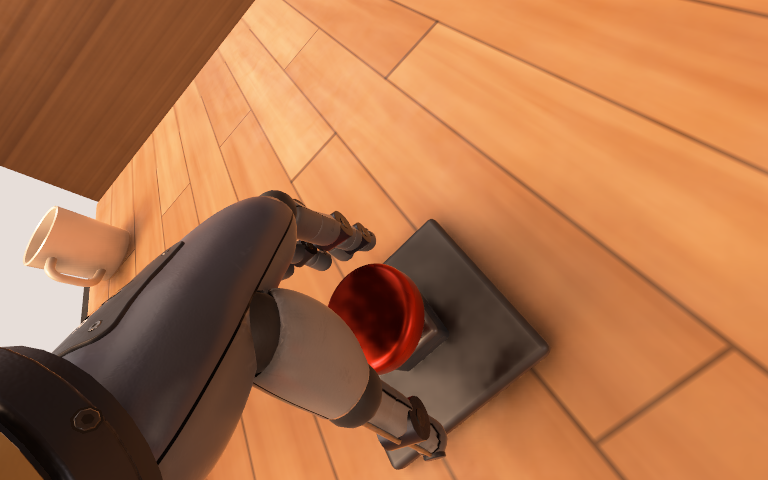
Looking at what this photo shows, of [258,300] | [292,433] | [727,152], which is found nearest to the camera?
[258,300]

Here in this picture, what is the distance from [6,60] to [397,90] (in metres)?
2.321

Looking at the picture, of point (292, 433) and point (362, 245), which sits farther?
point (292, 433)

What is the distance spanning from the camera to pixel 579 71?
0.752ft

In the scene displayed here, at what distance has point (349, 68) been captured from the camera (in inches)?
15.04

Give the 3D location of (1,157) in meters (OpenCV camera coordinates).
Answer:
(-2.028, -0.437, 1.862)

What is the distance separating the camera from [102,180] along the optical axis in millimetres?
2157

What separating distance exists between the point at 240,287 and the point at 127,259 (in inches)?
22.40

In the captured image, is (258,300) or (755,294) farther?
(755,294)

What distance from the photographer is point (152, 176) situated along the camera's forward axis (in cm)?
60.4

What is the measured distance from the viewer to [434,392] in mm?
196

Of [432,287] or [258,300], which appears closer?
[258,300]

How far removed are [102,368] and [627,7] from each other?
1.038 feet

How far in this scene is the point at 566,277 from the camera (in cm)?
19.0

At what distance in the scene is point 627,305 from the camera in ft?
0.561

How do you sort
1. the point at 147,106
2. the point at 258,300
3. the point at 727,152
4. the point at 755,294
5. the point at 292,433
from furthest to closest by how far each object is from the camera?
the point at 147,106, the point at 292,433, the point at 727,152, the point at 755,294, the point at 258,300

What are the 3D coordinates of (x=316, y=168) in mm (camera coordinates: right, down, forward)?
(-67, -71, 351)

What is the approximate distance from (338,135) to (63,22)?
2157mm

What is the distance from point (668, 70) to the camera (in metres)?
0.199

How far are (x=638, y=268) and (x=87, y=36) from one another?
7.952ft

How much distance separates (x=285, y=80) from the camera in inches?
17.94

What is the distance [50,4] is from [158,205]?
1866 millimetres

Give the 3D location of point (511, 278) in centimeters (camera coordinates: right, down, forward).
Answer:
(7.5, 2.3, 20.6)
